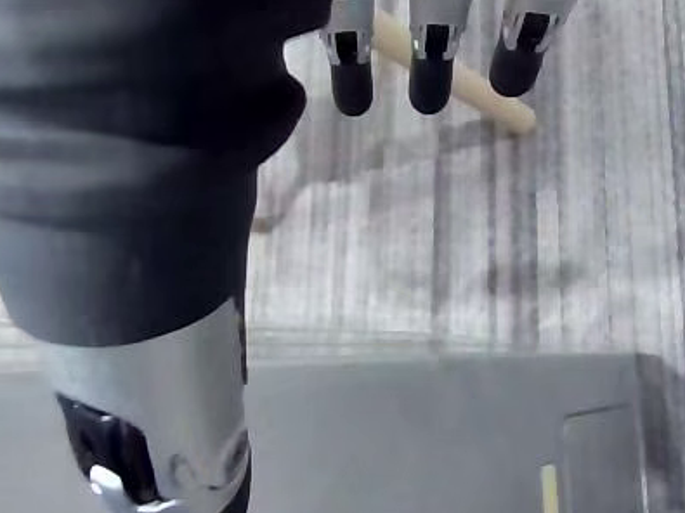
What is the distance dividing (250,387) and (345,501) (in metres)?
0.06

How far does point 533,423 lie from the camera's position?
280 millimetres

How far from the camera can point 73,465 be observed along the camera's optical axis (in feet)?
0.44

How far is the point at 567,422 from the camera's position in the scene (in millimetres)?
305

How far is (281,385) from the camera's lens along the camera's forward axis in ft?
0.58

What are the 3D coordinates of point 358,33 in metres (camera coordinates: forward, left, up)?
(0.145, -0.004, 0.063)

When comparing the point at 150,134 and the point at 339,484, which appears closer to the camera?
the point at 150,134

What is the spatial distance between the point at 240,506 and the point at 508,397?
0.21 meters

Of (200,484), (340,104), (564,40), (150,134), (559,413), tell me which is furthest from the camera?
(564,40)

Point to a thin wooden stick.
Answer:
(496, 103)

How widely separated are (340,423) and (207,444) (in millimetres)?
127

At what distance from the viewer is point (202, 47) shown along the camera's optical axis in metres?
0.05

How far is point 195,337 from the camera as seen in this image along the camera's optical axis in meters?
0.06

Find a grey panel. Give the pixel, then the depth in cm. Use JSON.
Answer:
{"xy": [401, 482], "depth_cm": 20.8}

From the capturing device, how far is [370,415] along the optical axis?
7.94 inches

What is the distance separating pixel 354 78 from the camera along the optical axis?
15.8 centimetres

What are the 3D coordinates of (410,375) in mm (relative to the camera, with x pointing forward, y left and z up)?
(220, -28, -49)

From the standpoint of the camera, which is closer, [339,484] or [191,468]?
[191,468]

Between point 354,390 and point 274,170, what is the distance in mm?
513
